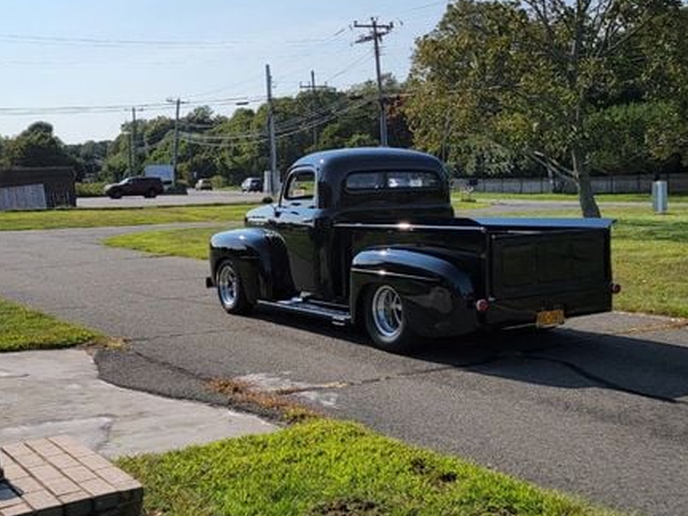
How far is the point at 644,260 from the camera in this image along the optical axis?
14.5 metres

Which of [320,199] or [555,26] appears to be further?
[555,26]

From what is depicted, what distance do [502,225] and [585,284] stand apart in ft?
4.29

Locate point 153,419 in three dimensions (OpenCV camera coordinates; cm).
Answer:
(-130, 110, 625)

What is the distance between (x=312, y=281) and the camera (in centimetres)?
988

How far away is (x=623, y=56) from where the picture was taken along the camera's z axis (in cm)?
2215

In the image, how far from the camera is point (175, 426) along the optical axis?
606cm

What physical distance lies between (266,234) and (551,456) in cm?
594

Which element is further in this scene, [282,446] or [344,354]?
[344,354]

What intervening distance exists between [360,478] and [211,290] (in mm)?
8978

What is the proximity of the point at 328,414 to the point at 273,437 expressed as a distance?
87 centimetres

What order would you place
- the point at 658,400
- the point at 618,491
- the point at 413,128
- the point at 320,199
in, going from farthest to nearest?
the point at 413,128, the point at 320,199, the point at 658,400, the point at 618,491

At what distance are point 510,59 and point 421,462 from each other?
18582 mm

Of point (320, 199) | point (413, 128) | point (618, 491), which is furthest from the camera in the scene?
point (413, 128)

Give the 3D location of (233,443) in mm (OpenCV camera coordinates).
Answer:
(-655, 1098, 5435)

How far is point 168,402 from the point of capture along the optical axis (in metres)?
6.81

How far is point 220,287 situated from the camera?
37.5 feet

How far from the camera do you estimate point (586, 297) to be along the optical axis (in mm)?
8386

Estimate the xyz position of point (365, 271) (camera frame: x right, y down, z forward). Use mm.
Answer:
(204, 128, 8694)

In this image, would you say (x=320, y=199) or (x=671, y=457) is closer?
(x=671, y=457)

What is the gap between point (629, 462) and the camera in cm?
507

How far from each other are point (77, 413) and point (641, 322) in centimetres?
623

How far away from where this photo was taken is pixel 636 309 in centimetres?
1073
